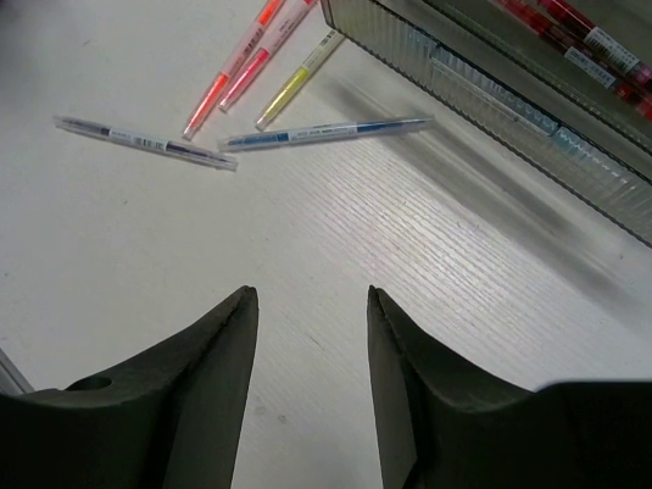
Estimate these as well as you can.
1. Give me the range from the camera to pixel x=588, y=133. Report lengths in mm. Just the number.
311
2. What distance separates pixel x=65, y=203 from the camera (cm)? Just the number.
35.6
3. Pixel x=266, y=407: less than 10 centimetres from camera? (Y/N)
N.
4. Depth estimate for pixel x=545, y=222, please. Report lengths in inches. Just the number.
11.9
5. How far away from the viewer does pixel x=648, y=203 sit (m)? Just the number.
0.210
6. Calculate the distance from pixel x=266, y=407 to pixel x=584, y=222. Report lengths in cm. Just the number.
23.4
